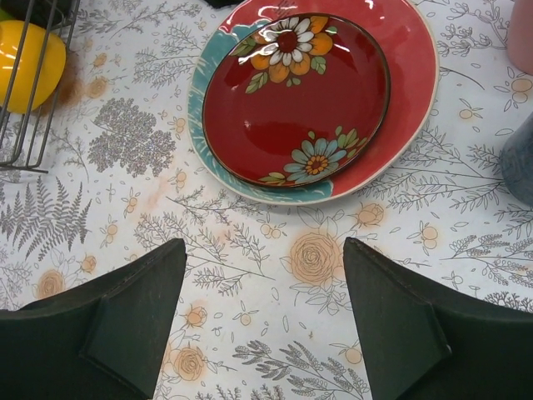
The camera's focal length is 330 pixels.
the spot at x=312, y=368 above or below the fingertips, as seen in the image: below
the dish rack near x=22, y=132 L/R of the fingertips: left
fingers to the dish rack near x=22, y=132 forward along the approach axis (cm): 22.2
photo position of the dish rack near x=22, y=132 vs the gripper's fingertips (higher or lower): higher
